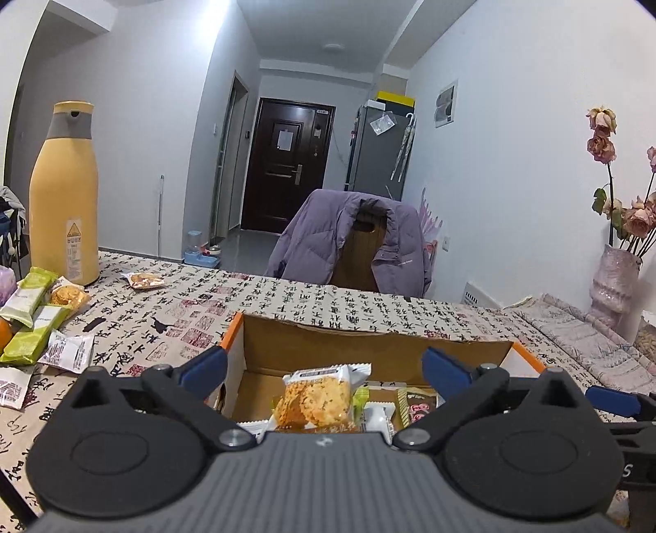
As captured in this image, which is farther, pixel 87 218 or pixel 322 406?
pixel 87 218

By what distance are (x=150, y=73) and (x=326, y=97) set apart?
107.72 inches

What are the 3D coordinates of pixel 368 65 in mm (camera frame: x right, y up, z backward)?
(571, 2796, -3414)

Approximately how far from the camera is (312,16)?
2.347 m

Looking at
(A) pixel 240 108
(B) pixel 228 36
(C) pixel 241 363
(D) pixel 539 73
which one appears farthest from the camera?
(A) pixel 240 108

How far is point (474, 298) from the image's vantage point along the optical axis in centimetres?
140.9

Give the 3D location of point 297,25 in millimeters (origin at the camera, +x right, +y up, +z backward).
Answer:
(-316, 2753, -2578)

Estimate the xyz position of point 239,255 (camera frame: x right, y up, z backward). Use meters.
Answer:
(-0.936, 0.193, -3.245)

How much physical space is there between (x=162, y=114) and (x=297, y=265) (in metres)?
2.128

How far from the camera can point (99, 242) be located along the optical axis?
2.383 metres

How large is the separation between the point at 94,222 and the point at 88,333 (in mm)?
221

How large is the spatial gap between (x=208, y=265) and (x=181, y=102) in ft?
4.815

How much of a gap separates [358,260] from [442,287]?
35.34 inches

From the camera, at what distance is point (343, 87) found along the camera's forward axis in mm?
3989

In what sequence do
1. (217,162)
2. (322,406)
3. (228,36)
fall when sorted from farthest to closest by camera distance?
(217,162)
(228,36)
(322,406)

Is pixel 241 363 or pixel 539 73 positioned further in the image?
pixel 539 73

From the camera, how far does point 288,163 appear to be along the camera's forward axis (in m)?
4.369

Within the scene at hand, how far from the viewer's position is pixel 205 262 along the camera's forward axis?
2.546m

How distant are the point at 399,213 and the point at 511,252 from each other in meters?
0.546

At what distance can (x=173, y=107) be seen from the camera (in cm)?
212.1

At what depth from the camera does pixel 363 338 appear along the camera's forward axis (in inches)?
11.98

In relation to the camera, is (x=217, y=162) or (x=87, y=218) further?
(x=217, y=162)

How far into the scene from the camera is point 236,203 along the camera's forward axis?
4.276m
